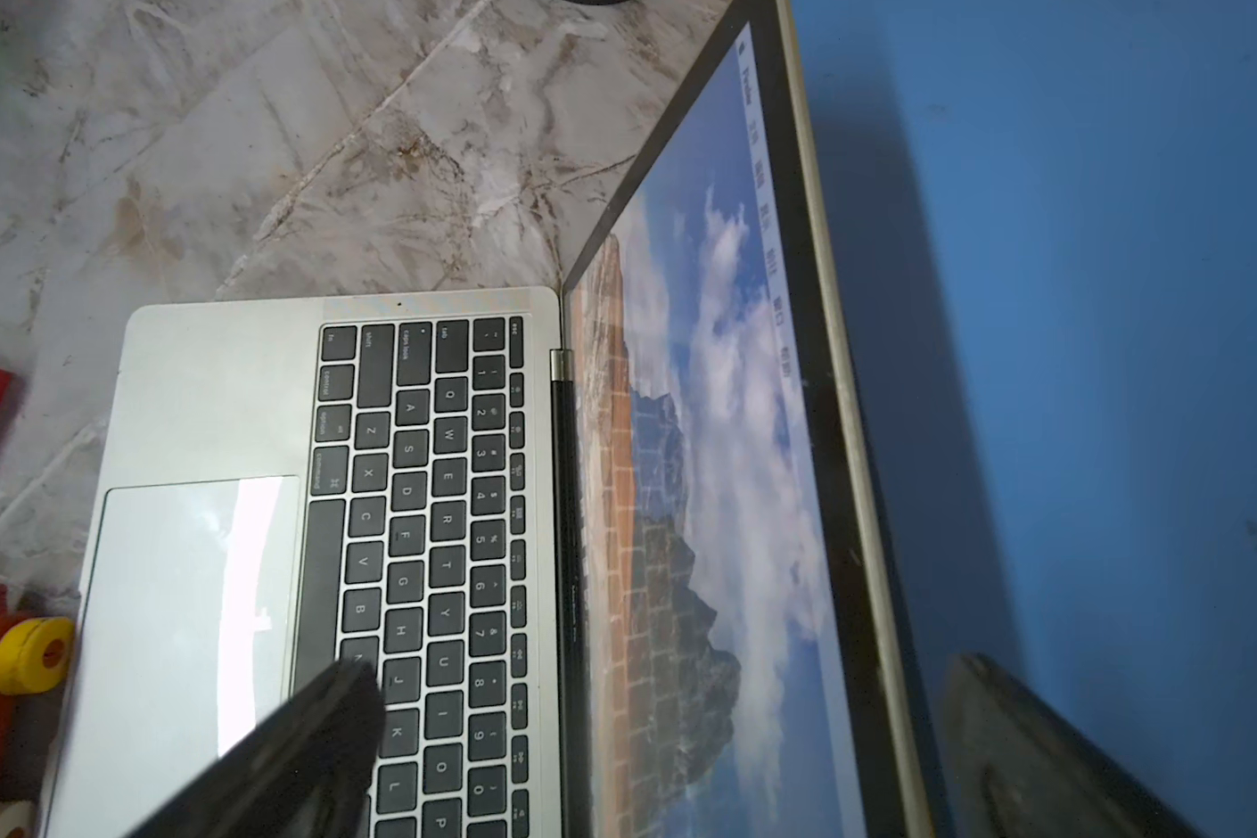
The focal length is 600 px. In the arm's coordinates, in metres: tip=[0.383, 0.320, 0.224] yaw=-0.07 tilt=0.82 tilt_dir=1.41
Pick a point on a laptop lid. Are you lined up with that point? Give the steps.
Laptop lid: at (738, 729)
Going straight down, the gripper lands at: (634, 632)
Gap right in the picture ≈ 0.022 m
Gap up in the picture ≈ -0.015 m
Picture right, in the arm's axes = (cos(yaw), sin(yaw)) = (cos(-0.07), sin(-0.07)) = (0.998, -0.070)
Picture up, in the arm's axes = (-sin(yaw), cos(yaw)) = (0.070, 0.998)
Move = gap right × picture right + gap up × picture up = 0.022 × (0.998, -0.070) + (-0.015) × (0.070, 0.998) = (0.021, -0.017) m
Goal = tip + move = (0.383, 0.320) + (0.021, -0.017) = (0.404, 0.303) m
Distance to move = √(0.021² + (-0.017)²) = 0.027 m
Lined up (within 0.02 m)? 0.027 ≥ 0.02, so no
